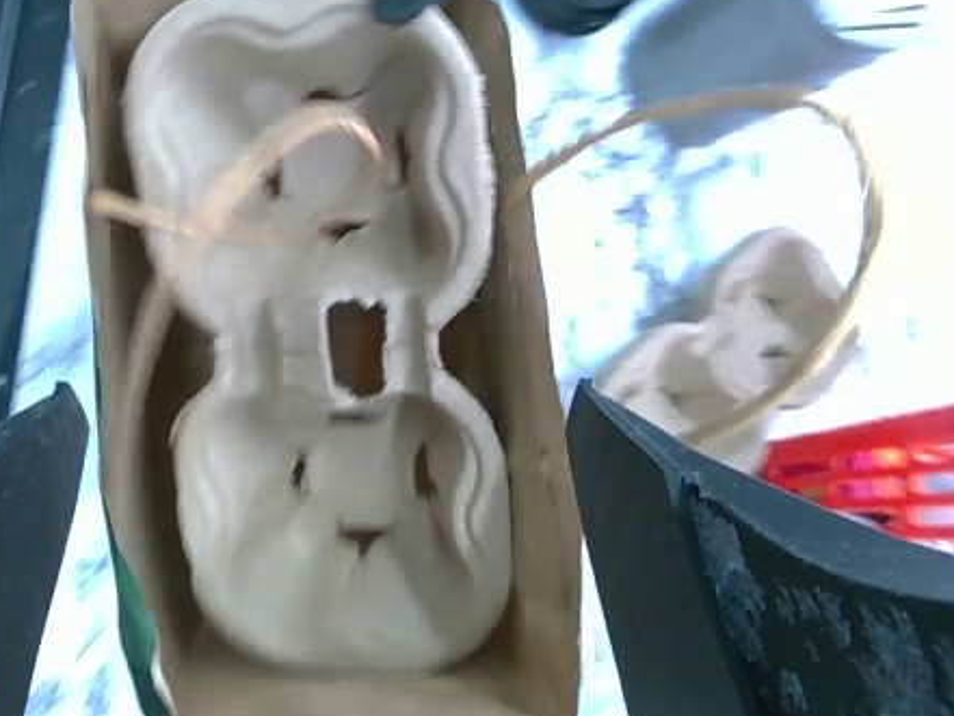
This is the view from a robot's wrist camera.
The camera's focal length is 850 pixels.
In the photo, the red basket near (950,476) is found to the right of the gripper.
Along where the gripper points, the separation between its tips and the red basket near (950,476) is 10 centimetres.
